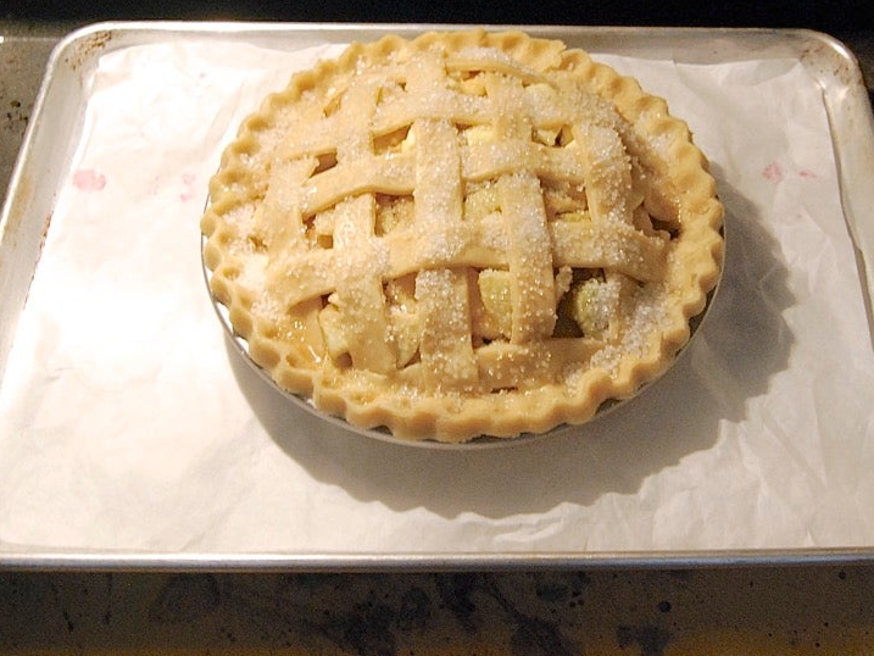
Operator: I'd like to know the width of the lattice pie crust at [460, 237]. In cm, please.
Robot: about 23.4 cm
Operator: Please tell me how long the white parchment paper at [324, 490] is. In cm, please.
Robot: about 40.1 cm
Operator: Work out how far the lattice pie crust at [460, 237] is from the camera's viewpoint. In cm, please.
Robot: about 57.7 cm
